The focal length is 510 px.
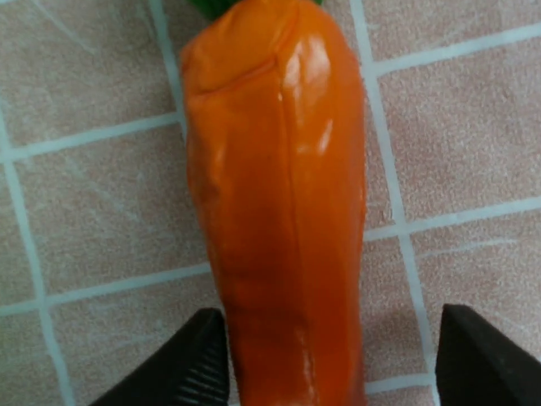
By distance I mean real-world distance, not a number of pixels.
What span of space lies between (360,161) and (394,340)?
0.054 meters

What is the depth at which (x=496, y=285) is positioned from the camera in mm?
125

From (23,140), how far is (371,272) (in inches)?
3.94

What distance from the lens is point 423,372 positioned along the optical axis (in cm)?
12.9

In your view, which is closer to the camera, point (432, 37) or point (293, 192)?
point (293, 192)

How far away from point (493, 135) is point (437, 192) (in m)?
0.020

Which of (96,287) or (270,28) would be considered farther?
(96,287)

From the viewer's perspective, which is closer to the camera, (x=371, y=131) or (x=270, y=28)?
(x=270, y=28)

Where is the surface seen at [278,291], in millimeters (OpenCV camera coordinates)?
(1, 17, 99)

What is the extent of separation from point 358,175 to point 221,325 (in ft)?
0.144

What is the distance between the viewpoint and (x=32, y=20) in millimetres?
145

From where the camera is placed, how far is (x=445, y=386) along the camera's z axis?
107mm

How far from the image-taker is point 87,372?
14.4 cm

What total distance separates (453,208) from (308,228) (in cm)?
5.1

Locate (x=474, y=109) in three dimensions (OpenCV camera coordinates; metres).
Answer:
(0.051, -0.023, 0.125)

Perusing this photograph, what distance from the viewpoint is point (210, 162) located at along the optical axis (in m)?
0.097

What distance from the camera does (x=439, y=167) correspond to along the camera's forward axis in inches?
4.99

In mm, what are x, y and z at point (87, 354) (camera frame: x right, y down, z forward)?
(-49, 41, 143)

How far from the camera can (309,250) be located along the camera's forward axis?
9.6 centimetres

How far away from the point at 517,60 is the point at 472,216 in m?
0.040

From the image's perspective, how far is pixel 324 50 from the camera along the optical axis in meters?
0.094
